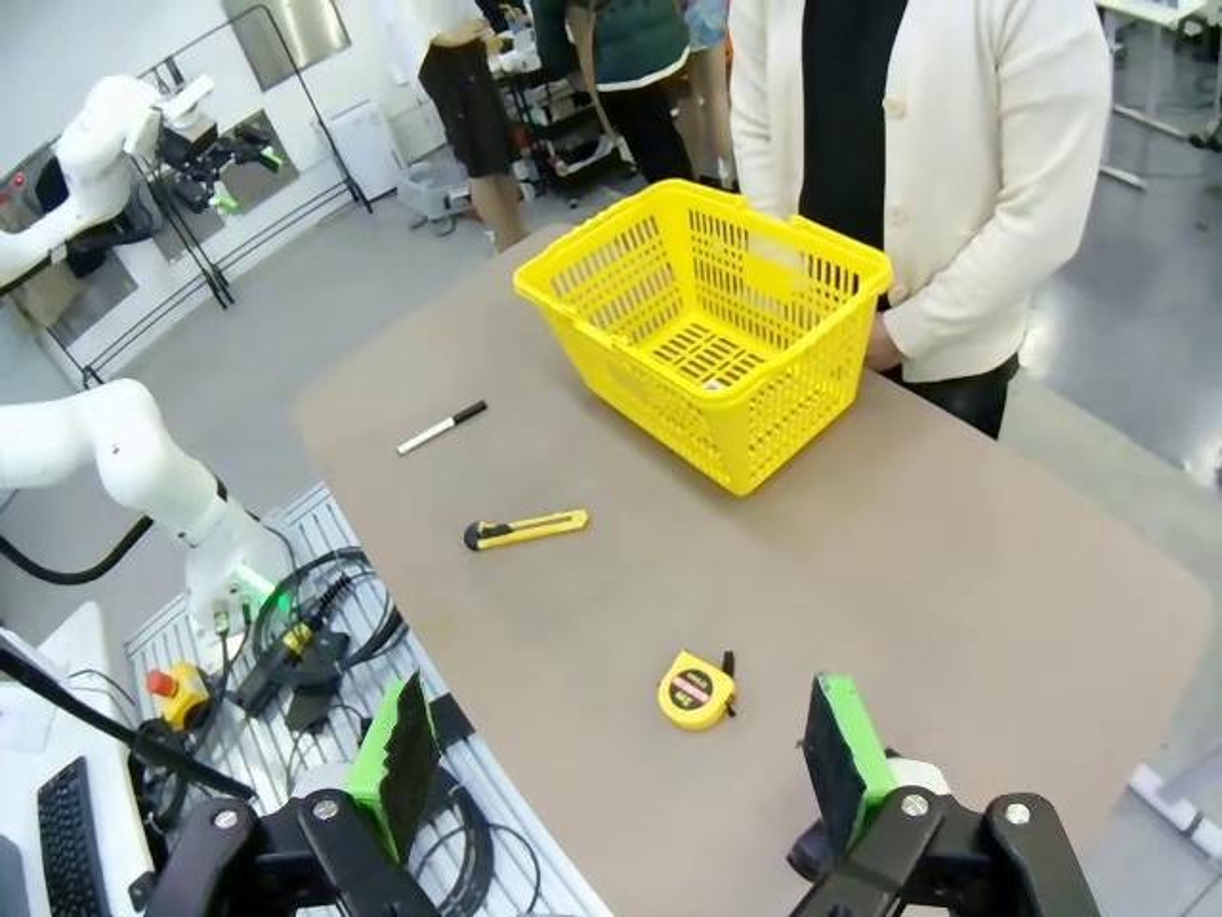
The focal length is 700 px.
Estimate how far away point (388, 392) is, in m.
1.012
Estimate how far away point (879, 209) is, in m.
0.720
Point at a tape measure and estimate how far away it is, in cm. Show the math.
Location: (695, 688)
Opposite edges: (661, 679), (732, 712)
Apparent size = √((732 − 661)² + (712 − 679)²) = 78 px
Physical size ≈ 6.9 cm
Distance from the camera = focal length × physical size ÷ apparent size = 700 × 6.9 ÷ 78 = 61.9 cm
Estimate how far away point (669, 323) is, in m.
0.908
